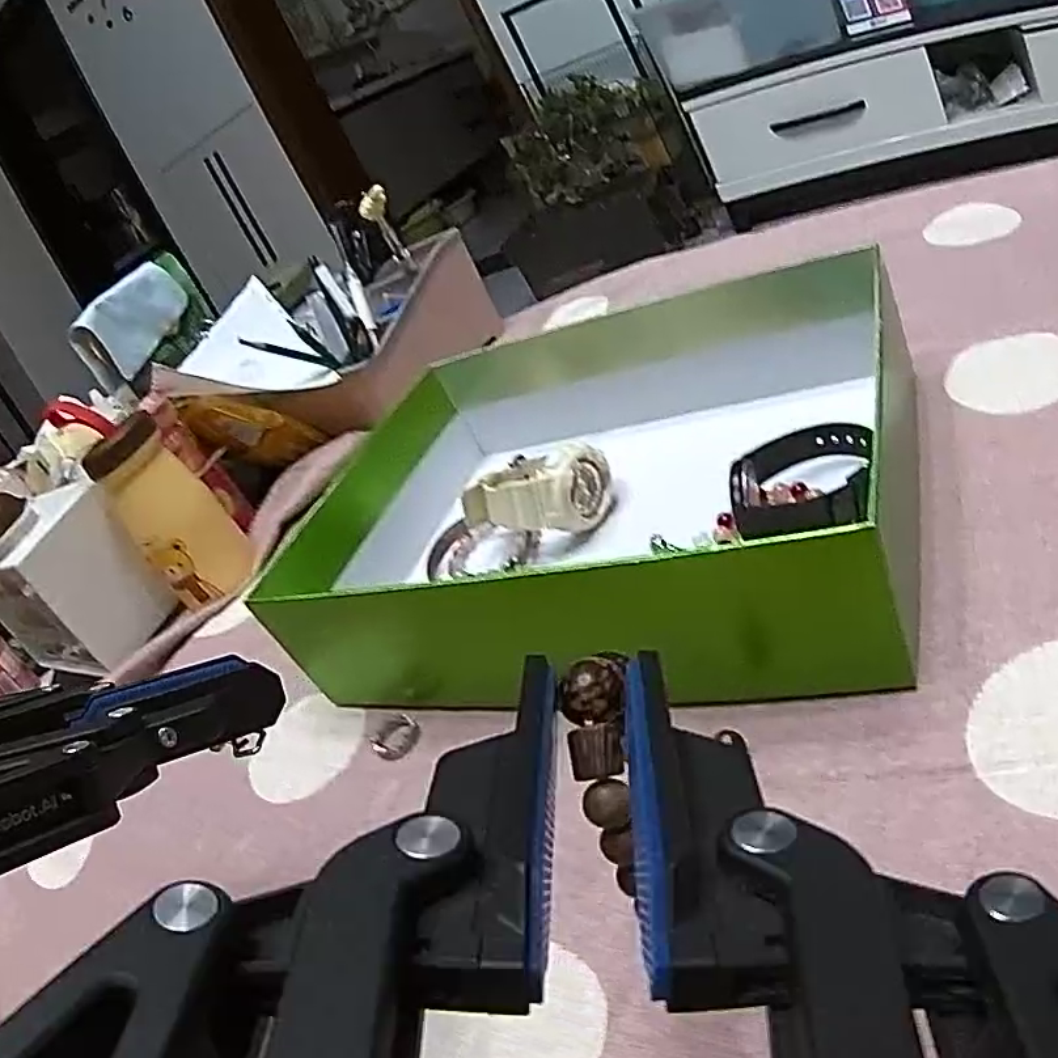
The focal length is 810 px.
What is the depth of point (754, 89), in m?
1.714
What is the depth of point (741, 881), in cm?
7.3
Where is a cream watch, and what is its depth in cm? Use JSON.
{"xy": [567, 489], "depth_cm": 38.1}
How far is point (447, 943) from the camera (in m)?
0.066
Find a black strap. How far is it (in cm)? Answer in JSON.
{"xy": [843, 435], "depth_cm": 34.9}
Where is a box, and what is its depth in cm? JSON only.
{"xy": [764, 16], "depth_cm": 163.9}
